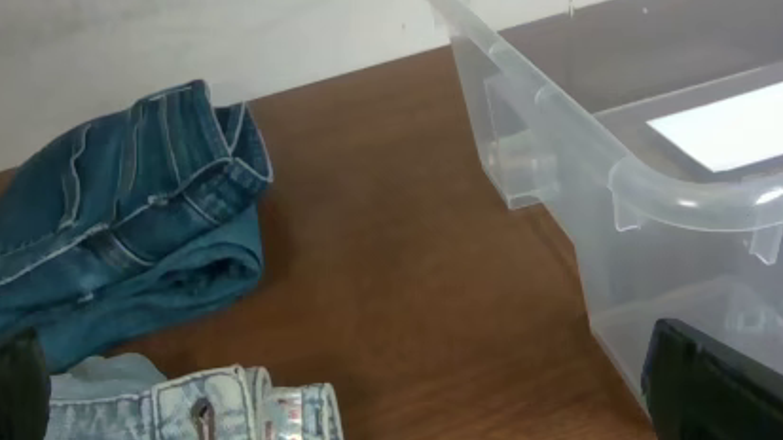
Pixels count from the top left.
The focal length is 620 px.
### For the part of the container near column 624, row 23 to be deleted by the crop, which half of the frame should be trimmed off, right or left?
Right

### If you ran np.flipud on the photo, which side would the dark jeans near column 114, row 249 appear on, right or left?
Left

